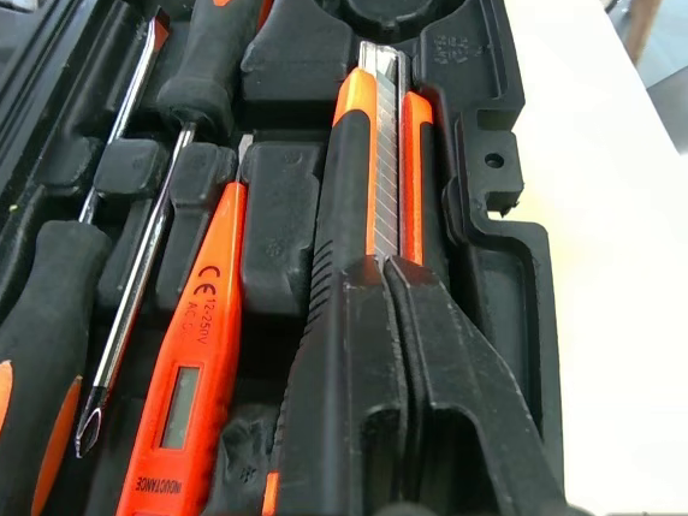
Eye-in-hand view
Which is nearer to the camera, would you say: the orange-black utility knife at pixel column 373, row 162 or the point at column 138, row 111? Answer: orange-black utility knife at pixel column 373, row 162
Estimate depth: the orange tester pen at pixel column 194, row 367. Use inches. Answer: 3.9
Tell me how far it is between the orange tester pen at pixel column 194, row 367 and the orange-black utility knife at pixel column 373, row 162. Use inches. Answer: 2.4
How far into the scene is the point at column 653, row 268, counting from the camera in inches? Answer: 4.9
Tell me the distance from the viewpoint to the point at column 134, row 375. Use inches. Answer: 4.3
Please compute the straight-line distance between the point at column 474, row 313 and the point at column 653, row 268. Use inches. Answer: 2.3
